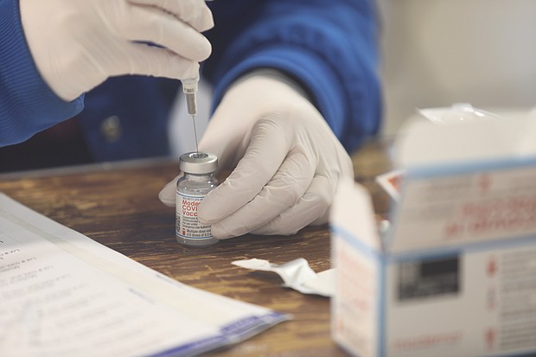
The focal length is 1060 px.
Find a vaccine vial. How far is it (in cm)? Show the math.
Location: (194, 197)
Edge pixels: (190, 245), (198, 152)
Size in pixels = sqrt((198 - 190)**2 + (245 - 152)**2) = 93 px
True size ~ 4.8 cm
Distance from the camera = focal length * true size / size in pixels = 1060 * 4.8 / 93 = 54.7 cm
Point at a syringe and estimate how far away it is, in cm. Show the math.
Location: (191, 102)
Edge pixels: (189, 78), (196, 152)
Size in pixels = sqrt((196 - 189)**2 + (152 - 78)**2) = 74 px
True size ~ 4.1 cm
Distance from the camera = focal length * true size / size in pixels = 1060 * 4.1 / 74 = 58.7 cm
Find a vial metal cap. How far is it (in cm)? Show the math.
Location: (198, 162)
Edge pixels: (179, 162), (217, 162)
Size in pixels = 217 - 179 = 38 px
True size ~ 1.9 cm
Distance from the camera = focal length * true size / size in pixels = 1060 * 1.9 / 38 = 53.0 cm
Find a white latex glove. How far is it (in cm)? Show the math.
Location: (270, 162)
Edge pixels: (252, 232), (287, 84)
Size in pixels = sqrt((287 - 252)**2 + (232 - 84)**2) = 152 px
True size ~ 8.2 cm
Distance from the camera = focal length * true size / size in pixels = 1060 * 8.2 / 152 = 57.2 cm
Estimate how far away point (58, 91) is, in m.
0.561
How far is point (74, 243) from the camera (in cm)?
54.8
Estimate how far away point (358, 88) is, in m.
0.743
